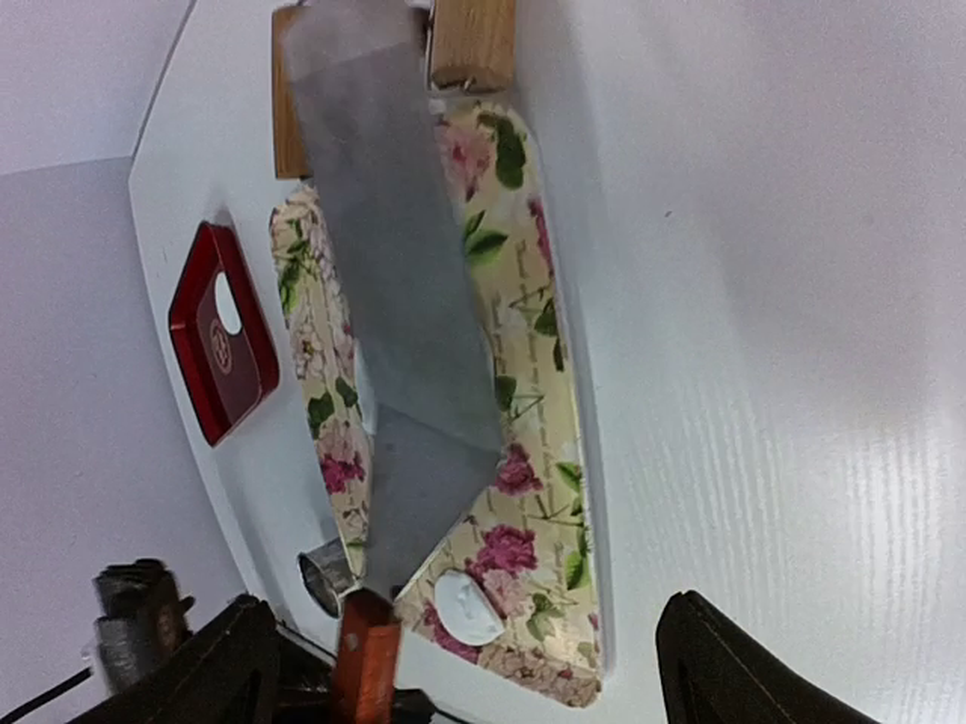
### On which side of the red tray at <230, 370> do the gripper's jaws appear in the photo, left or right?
right

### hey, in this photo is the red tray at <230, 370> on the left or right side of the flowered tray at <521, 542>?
left

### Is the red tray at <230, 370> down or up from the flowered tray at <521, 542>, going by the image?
up

